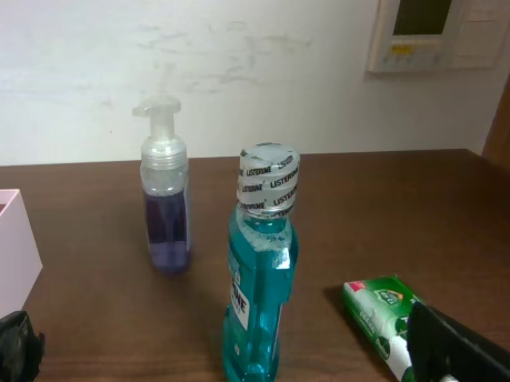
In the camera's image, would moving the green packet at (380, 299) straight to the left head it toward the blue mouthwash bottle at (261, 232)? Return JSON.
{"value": "yes"}
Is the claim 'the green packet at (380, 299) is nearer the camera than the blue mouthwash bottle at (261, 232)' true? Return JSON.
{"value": "no"}
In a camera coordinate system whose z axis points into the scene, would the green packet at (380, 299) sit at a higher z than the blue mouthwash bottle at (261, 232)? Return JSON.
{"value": "yes"}
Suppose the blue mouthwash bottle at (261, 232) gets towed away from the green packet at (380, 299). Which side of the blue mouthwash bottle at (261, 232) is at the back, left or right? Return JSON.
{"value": "right"}
